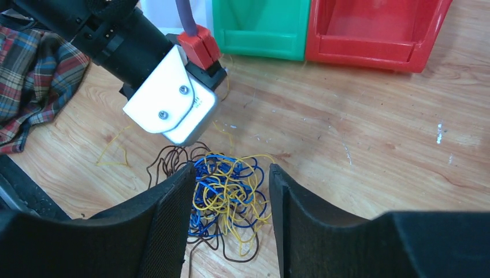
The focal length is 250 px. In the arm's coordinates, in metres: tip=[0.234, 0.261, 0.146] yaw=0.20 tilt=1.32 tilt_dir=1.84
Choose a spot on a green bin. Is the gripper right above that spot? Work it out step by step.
Green bin: pixel (260, 15)
Spot straight below the gripper: (272, 207)
Gap right in the image: about -0.001 m
Gap up in the image: about 0.280 m
Image right, in the arm's axes = (cos(yaw), sin(yaw)) = (cos(0.20), sin(0.20)) = (0.980, 0.199)
Image up, in the arm's axes = (-sin(yaw), cos(yaw)) = (-0.199, 0.980)
Move = gap right * image right + gap up * image up = -0.001 * (0.980, 0.199) + 0.280 * (-0.199, 0.980) = (-0.057, 0.274) m
New position = tip + move = (0.234, 0.261) + (-0.057, 0.274) = (0.177, 0.535) m
Distance to move = sqrt((-0.057)^2 + 0.274^2) = 0.280 m
Lined up (within 0.02 m)? 0.280 >= 0.02, so no
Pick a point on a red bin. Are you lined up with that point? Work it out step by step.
Red bin: pixel (378, 31)
Spot straight below the gripper: (272, 207)
Gap right in the image: about 0.145 m
Gap up in the image: about 0.203 m
Image right, in the arm's axes = (cos(yaw), sin(yaw)) = (cos(0.20), sin(0.20)) = (0.980, 0.199)
Image up, in the arm's axes = (-sin(yaw), cos(yaw)) = (-0.199, 0.980)
Move = gap right * image right + gap up * image up = 0.145 * (0.980, 0.199) + 0.203 * (-0.199, 0.980) = (0.102, 0.228) m
New position = tip + move = (0.234, 0.261) + (0.102, 0.228) = (0.336, 0.489) m
Distance to move = sqrt(0.102^2 + 0.228^2) = 0.250 m
Lined up (within 0.02 m)? 0.250 >= 0.02, so no
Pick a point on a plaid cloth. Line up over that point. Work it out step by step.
Plaid cloth: pixel (43, 68)
Spot straight below the gripper: (272, 207)
Gap right in the image: about -0.361 m
Gap up in the image: about 0.232 m
Image right, in the arm's axes = (cos(yaw), sin(yaw)) = (cos(0.20), sin(0.20)) = (0.980, 0.199)
Image up, in the arm's axes = (-sin(yaw), cos(yaw)) = (-0.199, 0.980)
Move = gap right * image right + gap up * image up = -0.361 * (0.980, 0.199) + 0.232 * (-0.199, 0.980) = (-0.400, 0.156) m
New position = tip + move = (0.234, 0.261) + (-0.400, 0.156) = (-0.166, 0.417) m
Distance to move = sqrt((-0.400)^2 + 0.156^2) = 0.429 m
Lined up to begin with (within 0.02 m)? 0.429 >= 0.02, so no
